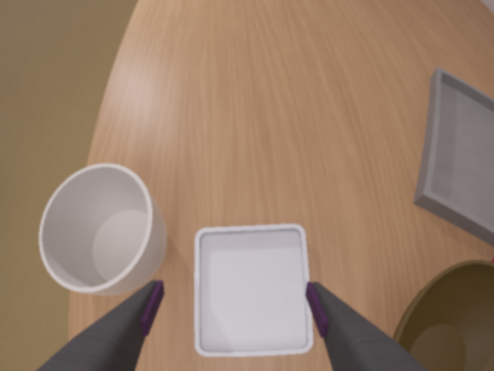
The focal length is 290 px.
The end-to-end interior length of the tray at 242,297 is 4.0 inches.
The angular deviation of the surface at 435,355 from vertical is 90 degrees.
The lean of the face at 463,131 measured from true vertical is 90 degrees.
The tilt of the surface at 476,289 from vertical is 37 degrees.
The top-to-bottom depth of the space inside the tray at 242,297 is 0.4 inches.
